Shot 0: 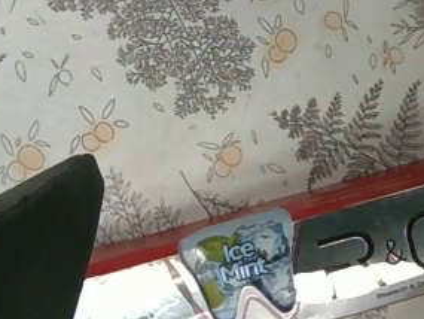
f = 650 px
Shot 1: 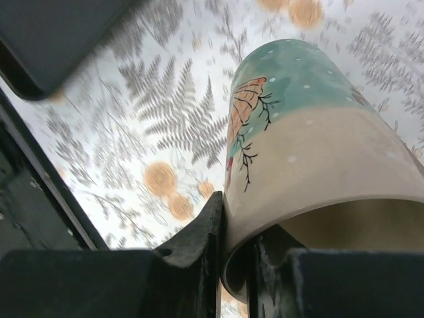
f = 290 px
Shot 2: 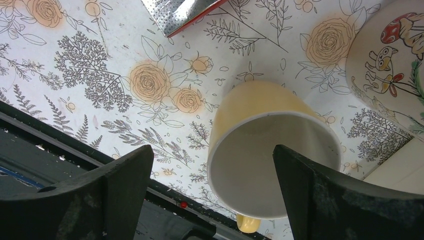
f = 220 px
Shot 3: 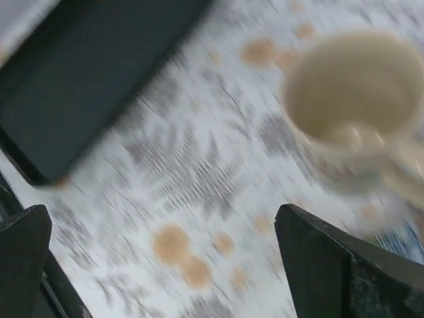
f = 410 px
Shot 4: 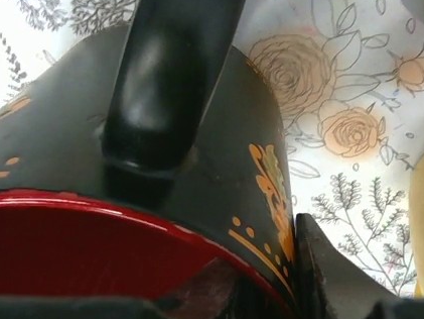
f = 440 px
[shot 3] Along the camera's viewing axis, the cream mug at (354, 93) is 343 mm out.
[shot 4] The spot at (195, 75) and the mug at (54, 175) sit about 31 mm from each other.
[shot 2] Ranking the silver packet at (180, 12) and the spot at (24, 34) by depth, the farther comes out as the spot at (24, 34).
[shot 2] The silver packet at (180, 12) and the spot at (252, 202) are 139 mm apart.
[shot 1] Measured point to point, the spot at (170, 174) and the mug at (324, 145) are 258 mm apart.
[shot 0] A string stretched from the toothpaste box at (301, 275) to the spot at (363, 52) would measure 106 mm.
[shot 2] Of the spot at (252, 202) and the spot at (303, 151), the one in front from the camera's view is the spot at (252, 202).
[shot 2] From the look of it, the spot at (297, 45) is 193 mm from the camera.
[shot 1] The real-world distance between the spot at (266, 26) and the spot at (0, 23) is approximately 332 mm.
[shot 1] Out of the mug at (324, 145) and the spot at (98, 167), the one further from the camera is the spot at (98, 167).
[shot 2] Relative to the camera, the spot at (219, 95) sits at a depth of 217 mm.
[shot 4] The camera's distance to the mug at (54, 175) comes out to 83 mm.
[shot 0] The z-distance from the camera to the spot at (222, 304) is 278 mm.
